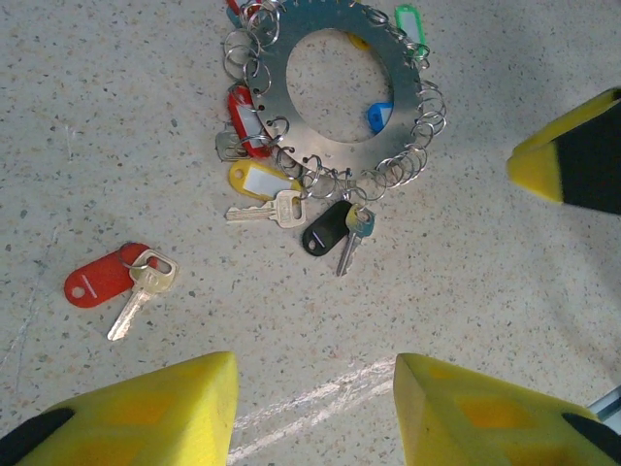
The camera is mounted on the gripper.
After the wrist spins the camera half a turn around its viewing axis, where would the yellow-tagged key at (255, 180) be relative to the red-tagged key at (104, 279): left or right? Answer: Left.
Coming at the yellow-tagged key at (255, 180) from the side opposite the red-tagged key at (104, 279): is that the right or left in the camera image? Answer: Right.
